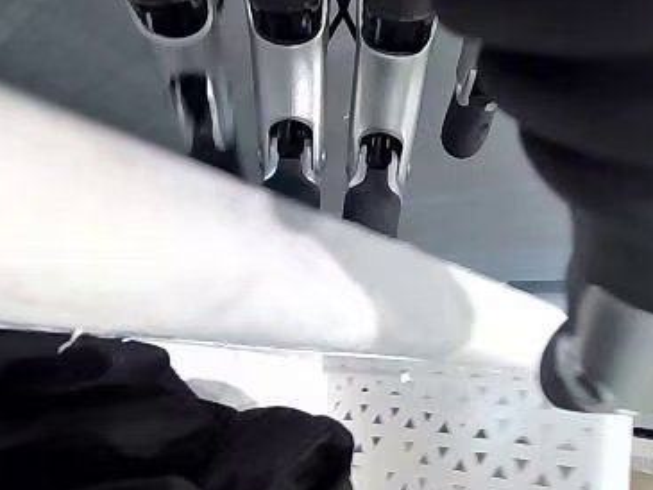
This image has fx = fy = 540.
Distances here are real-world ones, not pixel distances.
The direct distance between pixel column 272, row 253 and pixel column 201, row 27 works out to 3 inches.
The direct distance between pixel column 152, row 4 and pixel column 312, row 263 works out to 3 inches.
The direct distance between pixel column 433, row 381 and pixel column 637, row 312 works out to 7 inches.
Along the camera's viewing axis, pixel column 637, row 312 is 3 inches out.
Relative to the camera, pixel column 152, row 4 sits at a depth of 5 inches.
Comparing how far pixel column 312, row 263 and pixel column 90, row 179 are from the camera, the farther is pixel column 312, row 263.
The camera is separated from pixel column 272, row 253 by 4 inches.
